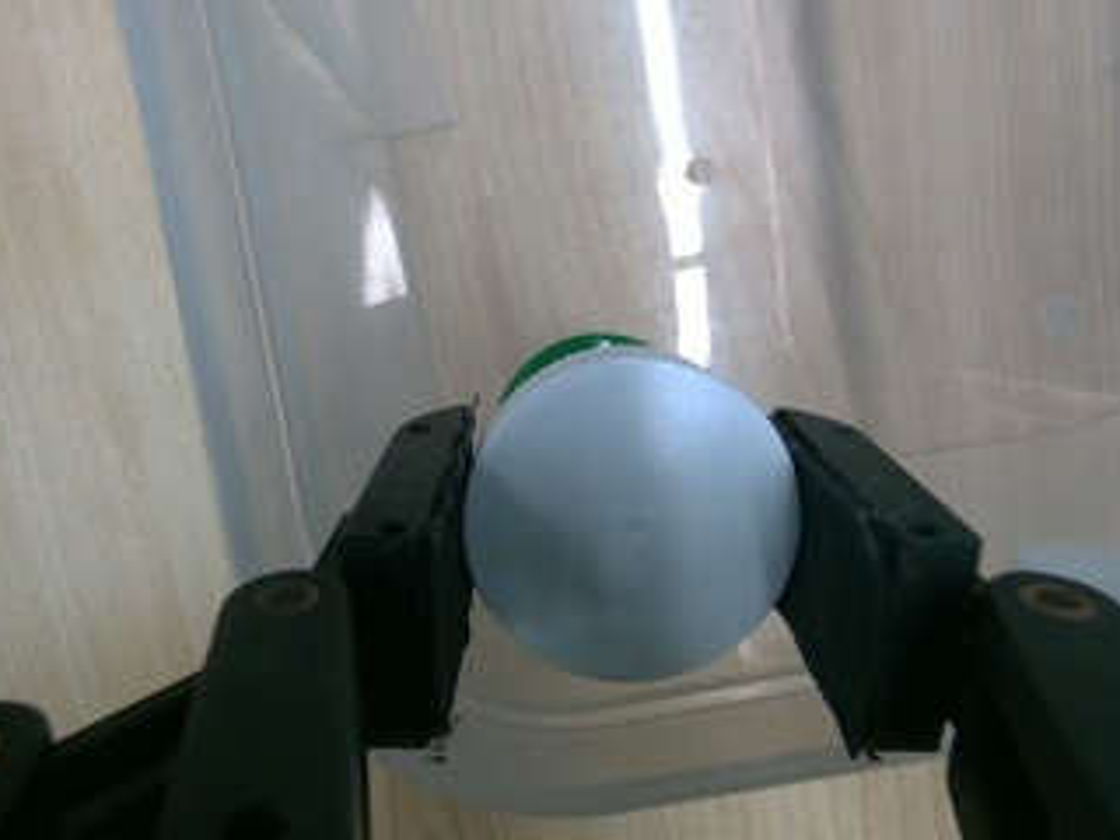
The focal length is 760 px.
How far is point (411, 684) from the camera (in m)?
0.073
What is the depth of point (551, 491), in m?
0.082
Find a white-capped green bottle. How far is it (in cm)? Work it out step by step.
Location: (628, 516)
Edges: (467, 512), (799, 512)
Size in the image = 799 - 467 = 332 px
Actual size ~ 3.7 cm
Distance = focal length * actual size / size in the image = 760 * 3.7 / 332 = 8.5 cm
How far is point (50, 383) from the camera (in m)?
0.175
